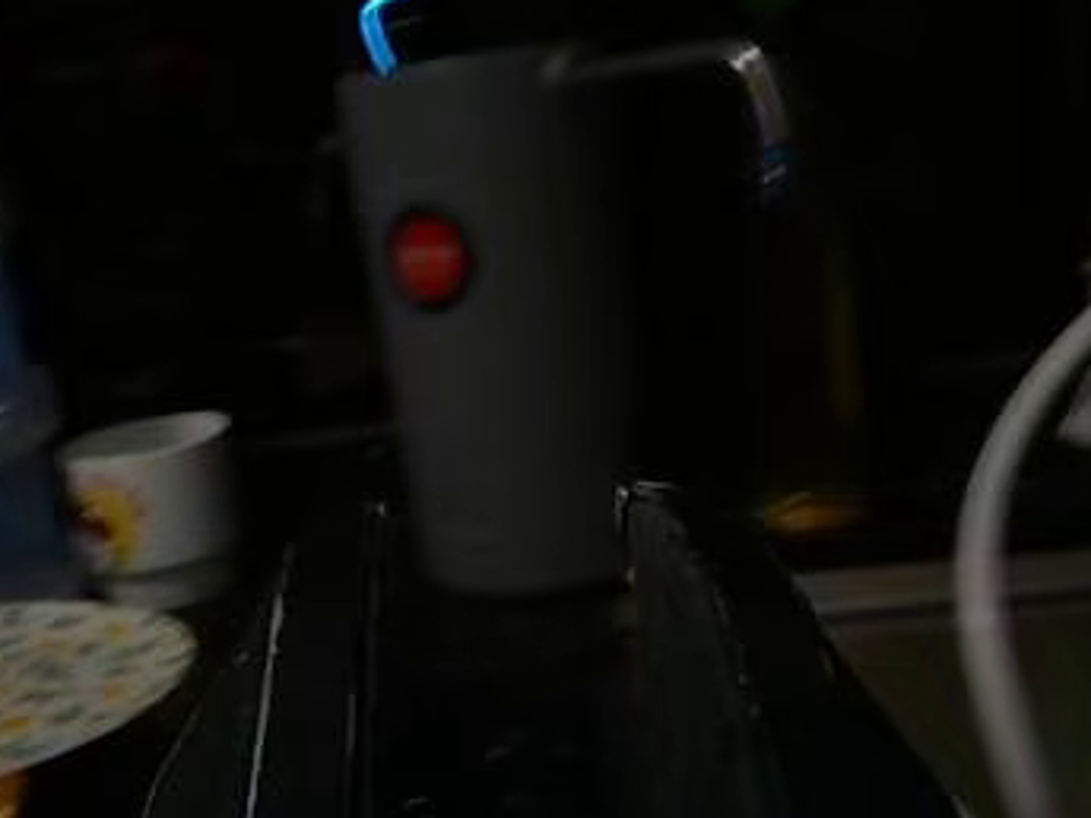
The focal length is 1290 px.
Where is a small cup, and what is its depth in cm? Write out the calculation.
Pixel: (150, 505)
Edges: (82, 519), (237, 505)
Size in the image = sqrt((237 - 82)^2 + (519 - 505)^2) = 156 px
Real size ≈ 7.5 cm
Distance from the camera = focal length * real size / size in the image = 1290 * 7.5 / 156 = 62.0 cm
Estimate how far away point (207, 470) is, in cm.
62.7
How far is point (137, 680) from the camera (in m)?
0.475
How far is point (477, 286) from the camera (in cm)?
55.1
